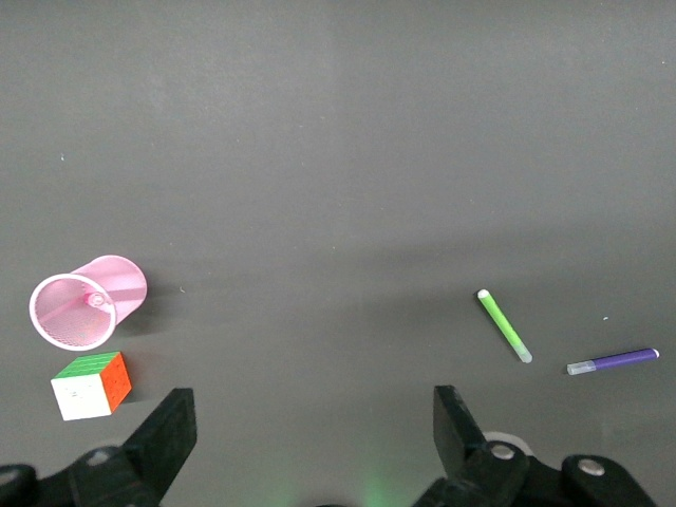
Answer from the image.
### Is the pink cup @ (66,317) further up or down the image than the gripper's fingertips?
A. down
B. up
B

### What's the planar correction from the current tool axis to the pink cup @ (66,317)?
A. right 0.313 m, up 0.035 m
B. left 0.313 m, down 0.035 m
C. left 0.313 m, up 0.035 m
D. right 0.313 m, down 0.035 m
B

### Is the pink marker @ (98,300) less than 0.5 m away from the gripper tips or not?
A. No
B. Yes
B

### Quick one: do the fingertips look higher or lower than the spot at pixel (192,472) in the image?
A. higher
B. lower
A

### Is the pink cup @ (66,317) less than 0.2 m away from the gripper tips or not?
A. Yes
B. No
B

